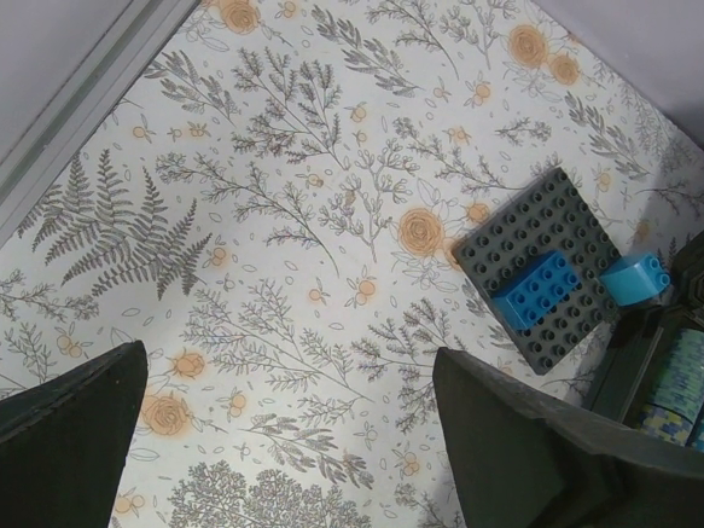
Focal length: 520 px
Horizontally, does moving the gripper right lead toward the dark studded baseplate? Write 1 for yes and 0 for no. 1
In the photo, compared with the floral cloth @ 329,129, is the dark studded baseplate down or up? Down
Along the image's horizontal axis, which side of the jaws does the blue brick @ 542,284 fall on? Right
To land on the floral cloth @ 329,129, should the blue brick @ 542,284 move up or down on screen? Up
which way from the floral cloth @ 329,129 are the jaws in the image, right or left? Left
